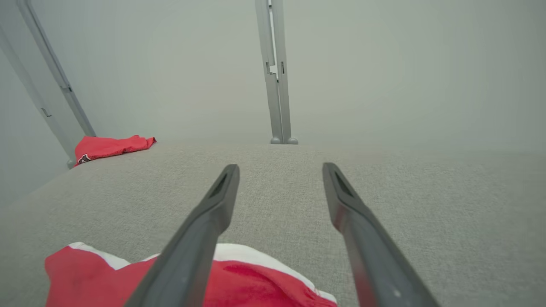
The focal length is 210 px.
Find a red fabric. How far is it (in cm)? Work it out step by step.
Position in the image: (95, 147)
Endpoints: (75, 152), (140, 136)
Apparent size = √((140 - 75)² + (152 - 136)²) = 67 px
Actual size ≈ 18.2 cm
Depth = focal length · actual size / apparent size = 210 · 18.2 / 67 = 57.0 cm
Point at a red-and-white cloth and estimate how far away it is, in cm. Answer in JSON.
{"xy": [258, 272], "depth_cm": 16.3}
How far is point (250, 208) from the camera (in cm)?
28.3
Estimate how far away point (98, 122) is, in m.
1.023
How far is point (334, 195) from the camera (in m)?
0.089
